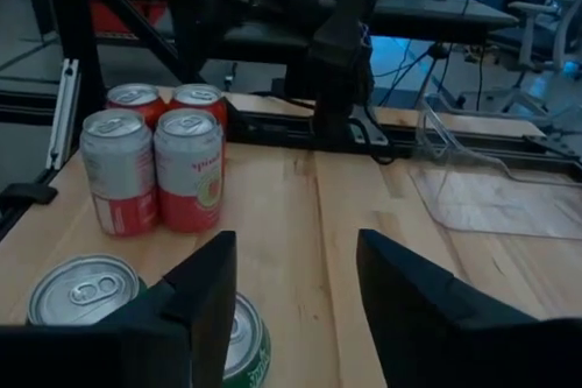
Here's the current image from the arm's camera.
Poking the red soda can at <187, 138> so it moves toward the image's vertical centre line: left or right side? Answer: left
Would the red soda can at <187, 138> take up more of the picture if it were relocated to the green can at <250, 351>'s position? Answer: yes
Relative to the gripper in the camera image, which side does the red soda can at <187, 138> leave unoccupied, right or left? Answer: right
